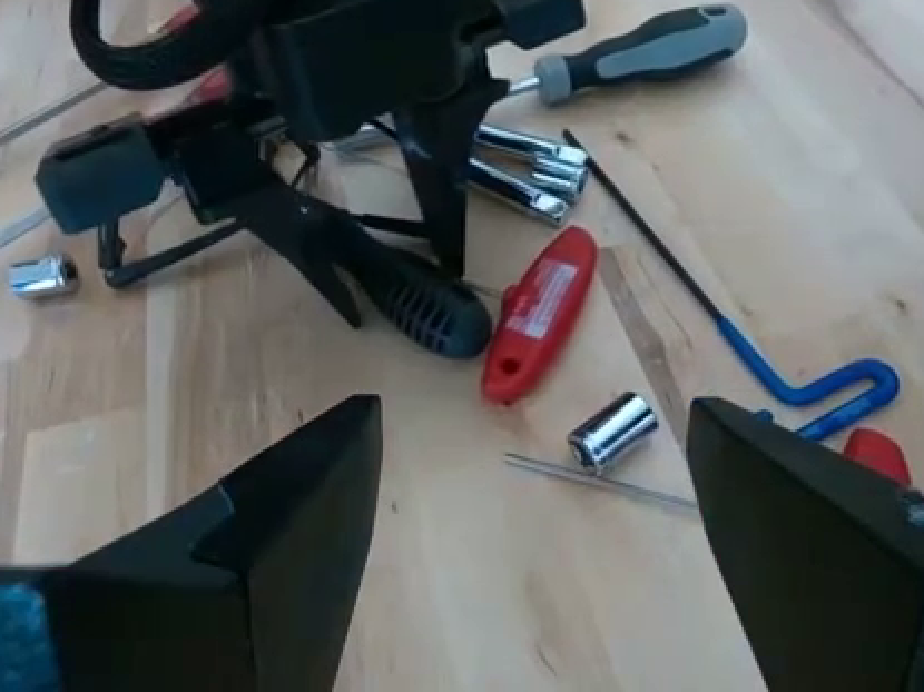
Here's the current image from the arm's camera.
What's the approach-axis offset to the handle at pixel [686, 38] from the fingertips, in metres? Round it. Reply in plain English.

0.26 m in the pointing direction.

Along the hand's up/down axis, how far is the handle at pixel [686, 38] from the gripper's pointing line, in metres? Round it. Reply in plain English.

The handle at pixel [686, 38] is 0.05 m up.

The handle at pixel [686, 38] left of the gripper? Reply YES or NO.

NO

